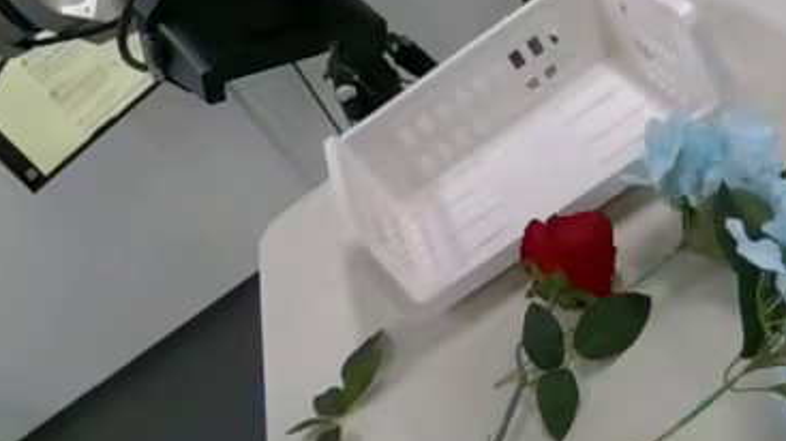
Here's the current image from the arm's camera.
<question>longest dimension the red rose near (585, 251)
Measure in m.</question>
<answer>Around 0.078 m, longest side.</answer>
<question>For the red rose near (585, 251), is its width over 0.02 m? Answer yes or no.</question>
<answer>Yes.</answer>
<question>Tell me the distance between the blue flower near (682, 150) and the red rose near (585, 251). Measure in m.</question>
<answer>About 0.141 m.</answer>
<question>How far does the camera sit from the blue flower near (682, 150) in m?</question>
<answer>Depth: 0.552 m.</answer>
